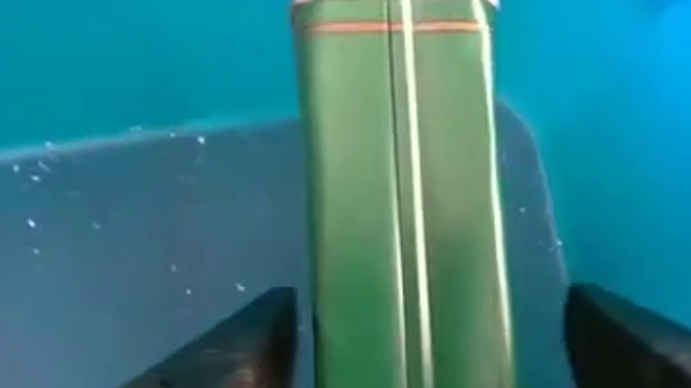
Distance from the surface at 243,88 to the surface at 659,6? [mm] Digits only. 82
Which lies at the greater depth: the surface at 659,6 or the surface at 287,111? surface at 287,111
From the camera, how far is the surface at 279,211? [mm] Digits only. 145
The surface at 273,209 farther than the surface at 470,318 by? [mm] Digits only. 60
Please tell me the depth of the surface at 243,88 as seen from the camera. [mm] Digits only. 136
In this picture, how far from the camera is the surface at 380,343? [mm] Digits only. 86
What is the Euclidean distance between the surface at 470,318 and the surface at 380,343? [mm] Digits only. 13
